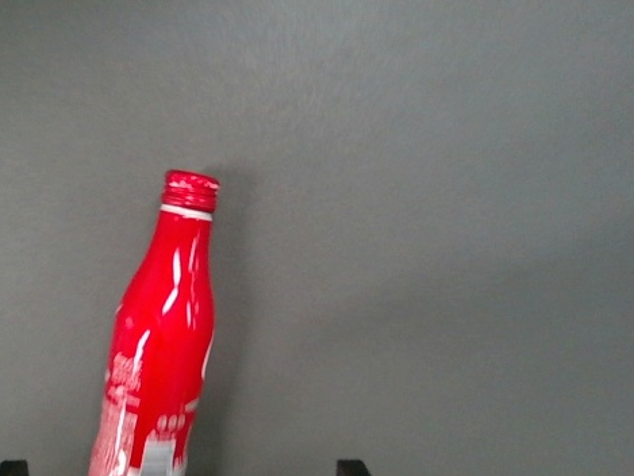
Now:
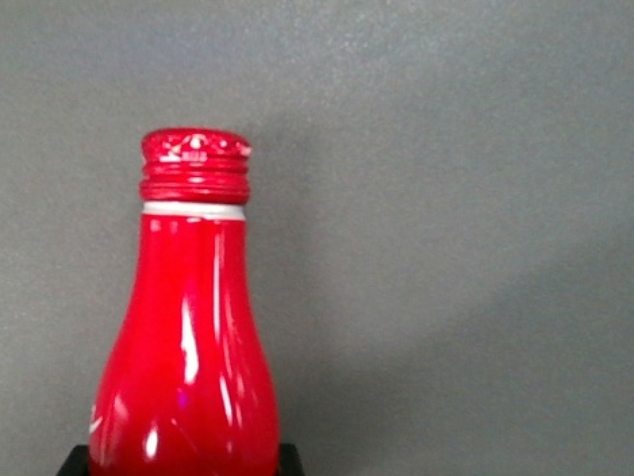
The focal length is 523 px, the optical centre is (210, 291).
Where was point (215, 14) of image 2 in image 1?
[206, 102]
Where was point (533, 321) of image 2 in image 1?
[363, 284]
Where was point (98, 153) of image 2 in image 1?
[134, 171]
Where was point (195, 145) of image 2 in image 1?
[191, 181]
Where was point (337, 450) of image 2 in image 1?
[253, 349]
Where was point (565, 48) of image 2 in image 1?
[388, 141]
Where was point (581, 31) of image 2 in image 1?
[396, 134]
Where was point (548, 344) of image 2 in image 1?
[370, 297]
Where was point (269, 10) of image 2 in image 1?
[236, 104]
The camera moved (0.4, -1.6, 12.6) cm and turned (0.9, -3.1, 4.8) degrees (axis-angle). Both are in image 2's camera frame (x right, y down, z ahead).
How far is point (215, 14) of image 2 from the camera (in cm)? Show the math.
Match in image 1: (206, 102)
Lens distortion: small
Without the rotation = (206, 102) rotated by (-0.9, 3.1, -4.8) degrees = (219, 111)
Shift in y = 111 − 14 = 97 px
Pixels from centre = 111 − 291 = -180 px
Depth = (focal length × move down − pixels from centre × move ahead) / shift = (523 × (-1.6) − (-180) × 12.6) / 97 = (-836.8 − (-2268)) / 97 = 1431.2 / 97 = 14.8 cm
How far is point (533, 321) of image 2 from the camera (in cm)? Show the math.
Match in image 1: (363, 284)
Lens distortion: small
Without the rotation = (363, 284) rotated by (-0.9, 3.1, -4.8) degrees = (393, 278)
Shift in x = 393 − 533 = -140 px
Pixels from centre = 393 − 210 = 183 px
Depth = (focal length × move right − pixels from centre × move ahead) / shift = (523 × 0.4 − 183 × 12.6) / (-140) = (209.2 − 2305.8) / (-140) = -2096.6 / (-140) = 15.0 cm
